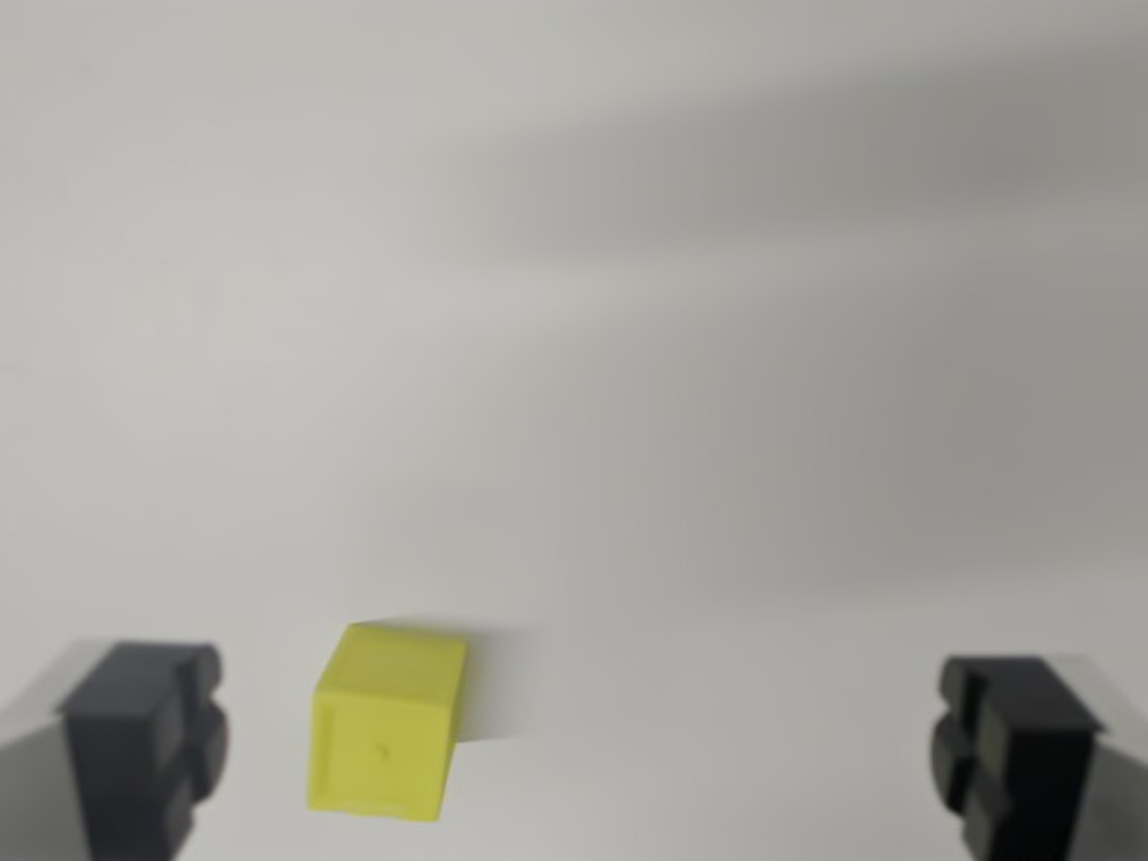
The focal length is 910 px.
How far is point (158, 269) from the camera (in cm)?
36.5
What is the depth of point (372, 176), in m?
0.356
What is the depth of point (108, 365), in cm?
37.4
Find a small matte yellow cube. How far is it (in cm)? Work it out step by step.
Position in the image: (384, 707)
Endpoints: (373, 815), (394, 628)
Size in the image = √((394 − 373)² + (815 − 628)²) = 188 px
True size ≈ 7.6 cm
Distance = focal length × true size / size in the image = 910 × 7.6 / 188 = 36.8 cm
